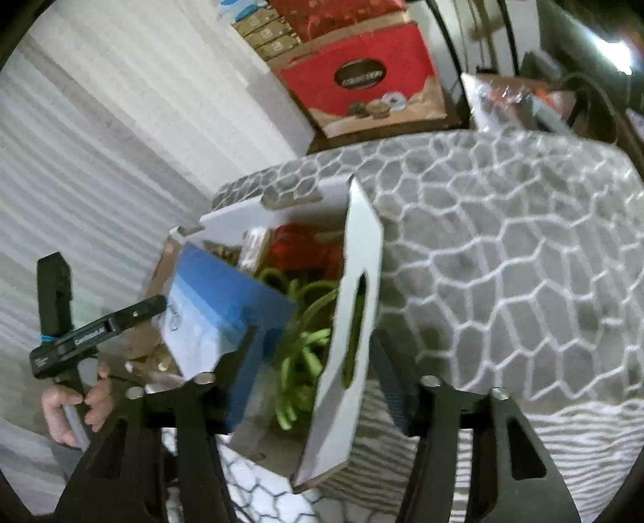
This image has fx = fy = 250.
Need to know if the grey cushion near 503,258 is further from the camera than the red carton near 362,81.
no
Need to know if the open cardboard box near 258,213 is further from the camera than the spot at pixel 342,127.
no
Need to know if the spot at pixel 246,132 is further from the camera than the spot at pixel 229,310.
yes
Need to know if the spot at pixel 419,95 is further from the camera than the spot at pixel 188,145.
yes
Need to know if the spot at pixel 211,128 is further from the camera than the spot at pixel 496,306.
yes
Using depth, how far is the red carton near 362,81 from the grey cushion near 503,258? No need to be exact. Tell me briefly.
Roughly 50 centimetres in a straight line.
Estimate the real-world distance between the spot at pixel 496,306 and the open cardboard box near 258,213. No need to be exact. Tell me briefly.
Around 19 centimetres.
